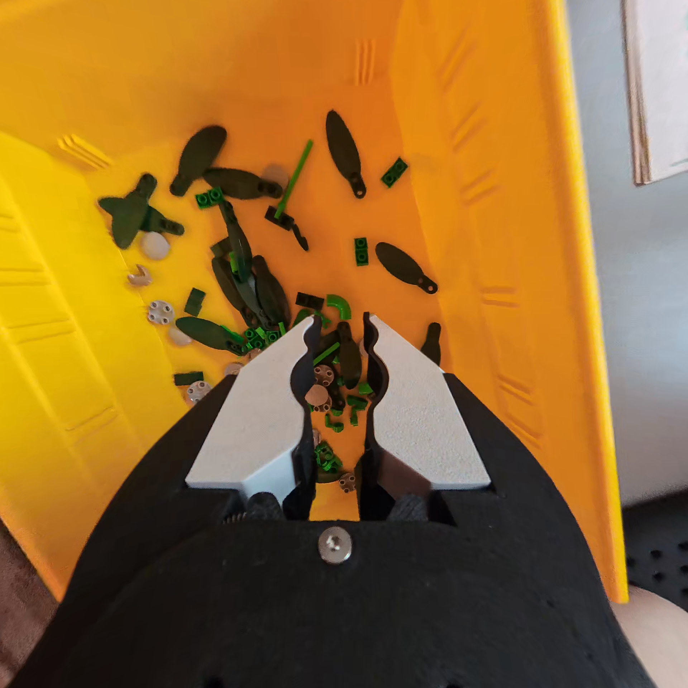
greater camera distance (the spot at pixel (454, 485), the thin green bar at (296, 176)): thin green bar at (296, 176)
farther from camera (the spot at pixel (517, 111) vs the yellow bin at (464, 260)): yellow bin at (464, 260)
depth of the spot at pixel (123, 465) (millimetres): 144
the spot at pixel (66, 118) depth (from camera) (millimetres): 133
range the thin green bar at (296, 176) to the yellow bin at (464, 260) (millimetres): 107
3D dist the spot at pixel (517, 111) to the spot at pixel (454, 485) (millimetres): 114
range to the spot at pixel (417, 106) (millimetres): 145
